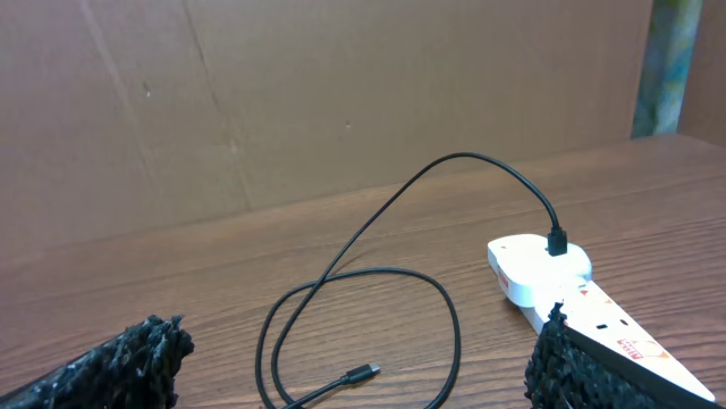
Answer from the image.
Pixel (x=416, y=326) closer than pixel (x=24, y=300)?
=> Yes
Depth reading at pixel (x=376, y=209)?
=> 22.1 inches
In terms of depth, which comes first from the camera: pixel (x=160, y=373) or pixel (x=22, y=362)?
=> Pixel (x=160, y=373)
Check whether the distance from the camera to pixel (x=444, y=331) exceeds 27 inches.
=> No
